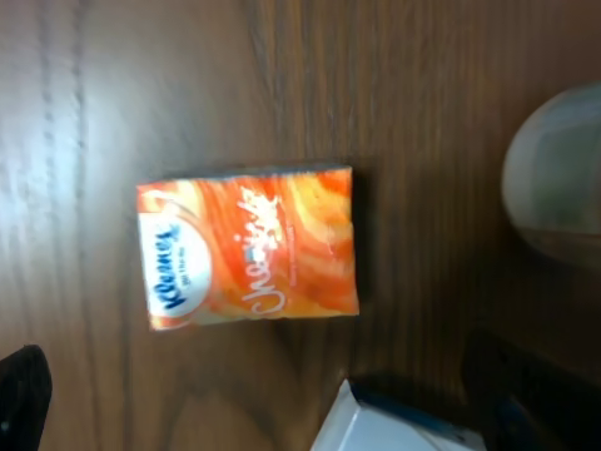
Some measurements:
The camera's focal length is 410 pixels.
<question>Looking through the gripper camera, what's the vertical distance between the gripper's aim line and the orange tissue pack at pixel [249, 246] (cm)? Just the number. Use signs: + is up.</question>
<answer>0.9</answer>
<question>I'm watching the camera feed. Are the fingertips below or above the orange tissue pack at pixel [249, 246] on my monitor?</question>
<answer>below</answer>
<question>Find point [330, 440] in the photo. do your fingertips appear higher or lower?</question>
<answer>higher</answer>
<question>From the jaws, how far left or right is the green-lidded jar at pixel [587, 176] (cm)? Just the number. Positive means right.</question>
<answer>9.4</answer>
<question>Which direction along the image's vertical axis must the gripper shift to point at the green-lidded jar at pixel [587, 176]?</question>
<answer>up</answer>
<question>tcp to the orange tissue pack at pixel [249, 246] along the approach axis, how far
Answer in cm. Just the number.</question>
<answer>4.6</answer>
